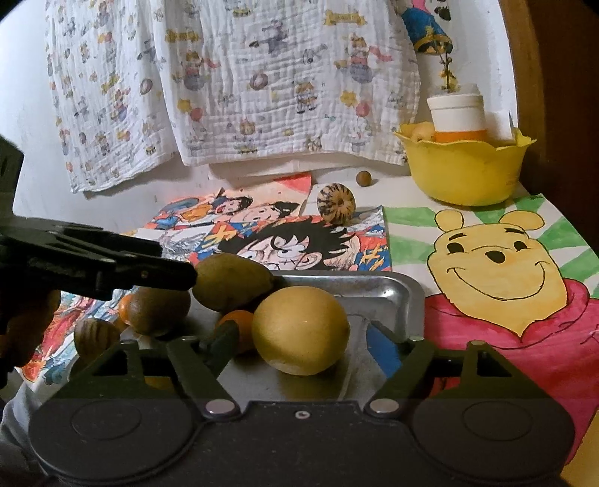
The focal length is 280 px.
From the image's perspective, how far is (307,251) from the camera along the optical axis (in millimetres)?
324

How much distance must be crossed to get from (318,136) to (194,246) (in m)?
0.281

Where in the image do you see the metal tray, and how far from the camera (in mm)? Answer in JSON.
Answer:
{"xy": [397, 296], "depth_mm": 211}

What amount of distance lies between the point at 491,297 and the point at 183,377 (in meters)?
0.232

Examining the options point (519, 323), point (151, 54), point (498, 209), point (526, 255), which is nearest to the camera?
point (519, 323)

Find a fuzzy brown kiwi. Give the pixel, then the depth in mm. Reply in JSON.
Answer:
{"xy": [159, 311], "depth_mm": 220}

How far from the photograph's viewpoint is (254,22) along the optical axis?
361mm

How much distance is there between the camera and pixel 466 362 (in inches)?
2.72

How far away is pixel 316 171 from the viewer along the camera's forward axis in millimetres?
524

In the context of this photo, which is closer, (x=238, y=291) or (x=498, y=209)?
(x=238, y=291)

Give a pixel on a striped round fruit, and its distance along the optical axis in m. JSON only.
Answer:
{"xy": [96, 337], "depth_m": 0.190}

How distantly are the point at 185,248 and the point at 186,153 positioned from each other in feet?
0.667

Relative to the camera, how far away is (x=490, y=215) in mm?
304

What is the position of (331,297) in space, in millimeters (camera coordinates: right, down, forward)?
(16, 23, 158)

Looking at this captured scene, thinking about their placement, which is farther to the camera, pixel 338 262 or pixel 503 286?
pixel 338 262

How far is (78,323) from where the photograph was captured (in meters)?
0.194

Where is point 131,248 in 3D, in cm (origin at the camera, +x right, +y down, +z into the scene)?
(-15.2, -0.8, 21.4)

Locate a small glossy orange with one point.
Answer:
[245,329]

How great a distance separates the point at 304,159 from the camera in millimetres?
502

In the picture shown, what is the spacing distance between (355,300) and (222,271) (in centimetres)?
11.2

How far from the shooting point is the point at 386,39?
32.8cm

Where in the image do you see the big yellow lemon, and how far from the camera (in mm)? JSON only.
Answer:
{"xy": [300, 330], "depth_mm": 145}
